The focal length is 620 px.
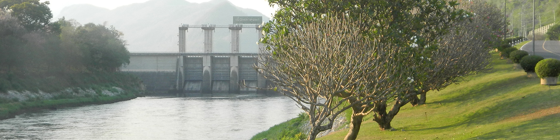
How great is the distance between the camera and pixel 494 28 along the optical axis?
63112 mm

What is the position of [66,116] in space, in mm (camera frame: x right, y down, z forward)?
(-19390, 4282, 57522)

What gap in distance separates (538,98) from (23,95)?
55730 mm

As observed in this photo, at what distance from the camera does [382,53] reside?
20.6m

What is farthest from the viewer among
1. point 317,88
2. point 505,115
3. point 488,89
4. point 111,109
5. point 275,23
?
point 111,109

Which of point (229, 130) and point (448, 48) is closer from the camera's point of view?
point (448, 48)

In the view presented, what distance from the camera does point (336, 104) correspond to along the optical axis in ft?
68.1

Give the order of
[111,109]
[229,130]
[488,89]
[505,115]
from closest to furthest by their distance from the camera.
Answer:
1. [505,115]
2. [488,89]
3. [229,130]
4. [111,109]

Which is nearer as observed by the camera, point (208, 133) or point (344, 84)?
point (344, 84)

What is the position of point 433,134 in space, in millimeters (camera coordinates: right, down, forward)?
(6774, 2828, 26841)

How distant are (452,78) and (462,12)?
6301 millimetres

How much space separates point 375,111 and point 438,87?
3967 millimetres

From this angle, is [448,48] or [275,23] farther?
[448,48]

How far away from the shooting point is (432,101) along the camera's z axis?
133 feet

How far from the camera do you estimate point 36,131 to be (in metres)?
45.8

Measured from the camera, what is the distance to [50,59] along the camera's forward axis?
8095cm

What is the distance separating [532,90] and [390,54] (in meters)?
14.1

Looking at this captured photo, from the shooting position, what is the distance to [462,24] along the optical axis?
34.1 meters

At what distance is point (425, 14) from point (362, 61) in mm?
5519

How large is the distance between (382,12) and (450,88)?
2511cm

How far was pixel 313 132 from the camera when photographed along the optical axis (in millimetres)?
19819

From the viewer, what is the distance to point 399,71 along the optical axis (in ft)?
74.1

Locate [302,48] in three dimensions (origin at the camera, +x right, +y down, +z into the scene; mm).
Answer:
(735, -704, 20204)
